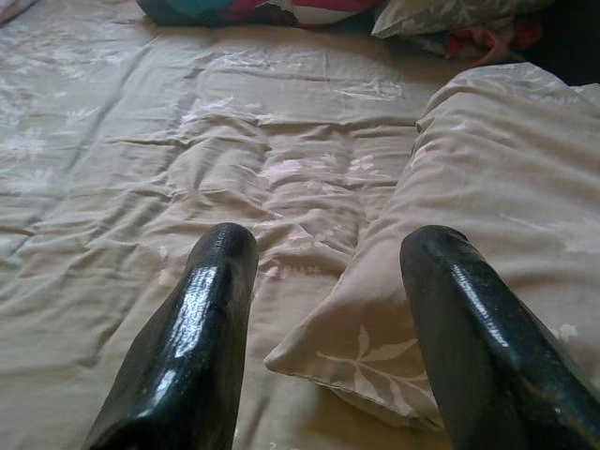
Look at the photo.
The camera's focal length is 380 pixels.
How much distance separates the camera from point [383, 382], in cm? 30.7 cm
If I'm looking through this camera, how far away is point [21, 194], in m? 0.508 m
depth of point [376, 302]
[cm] 31.3 cm
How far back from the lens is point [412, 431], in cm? 31.5 cm
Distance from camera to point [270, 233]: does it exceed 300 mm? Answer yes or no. Yes
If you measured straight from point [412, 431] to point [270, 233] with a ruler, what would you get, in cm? 26.2 cm
